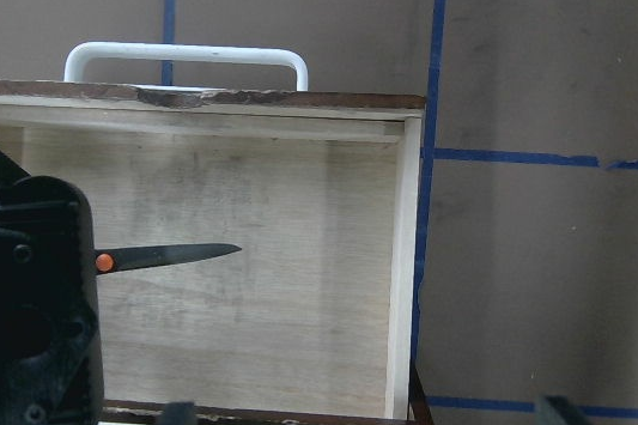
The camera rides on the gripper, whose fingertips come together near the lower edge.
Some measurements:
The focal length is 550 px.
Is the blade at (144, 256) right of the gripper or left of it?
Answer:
Left
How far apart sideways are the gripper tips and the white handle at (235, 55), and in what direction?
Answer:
Left: 7.1 cm
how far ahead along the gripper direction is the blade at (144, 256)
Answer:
Roughly 16.3 cm
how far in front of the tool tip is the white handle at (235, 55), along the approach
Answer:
Roughly 22.9 cm
